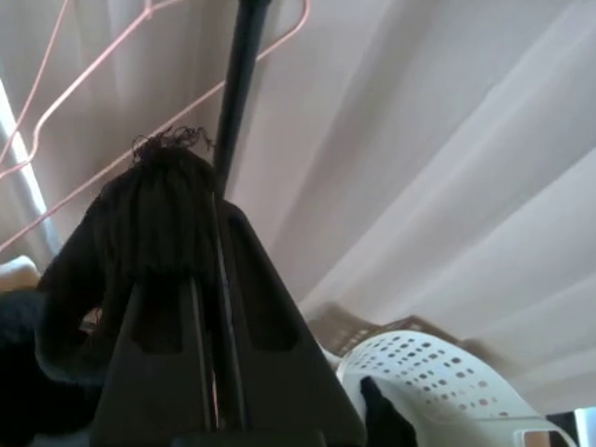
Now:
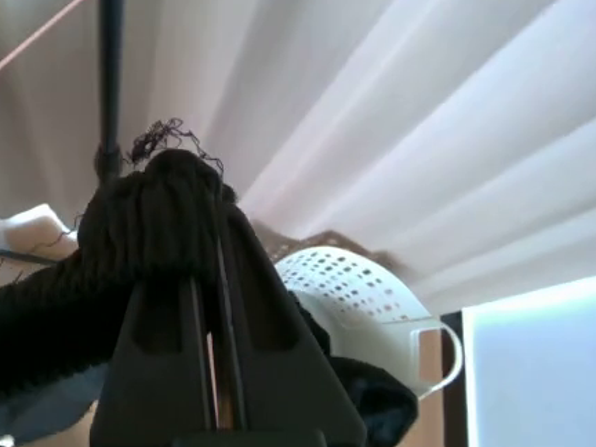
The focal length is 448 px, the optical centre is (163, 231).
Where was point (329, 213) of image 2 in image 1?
[412, 299]
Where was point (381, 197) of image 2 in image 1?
[470, 283]
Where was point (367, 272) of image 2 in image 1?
[456, 361]
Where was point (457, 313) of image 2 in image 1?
[568, 414]
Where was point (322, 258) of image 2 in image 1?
[404, 343]
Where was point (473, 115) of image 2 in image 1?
[573, 203]
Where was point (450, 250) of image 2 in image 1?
[553, 341]
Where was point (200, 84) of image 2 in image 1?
[284, 171]
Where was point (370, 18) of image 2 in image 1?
[459, 115]
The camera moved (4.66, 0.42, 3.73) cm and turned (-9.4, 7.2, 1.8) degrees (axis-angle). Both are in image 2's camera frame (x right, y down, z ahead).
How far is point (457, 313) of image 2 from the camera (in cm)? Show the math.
Same point in image 1: (568, 414)
Lens distortion: too large to triangulate
Estimated depth: about 132.7 cm
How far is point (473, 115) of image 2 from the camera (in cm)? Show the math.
Same point in image 1: (573, 203)
Lens distortion: too large to triangulate
Estimated depth: about 60.7 cm
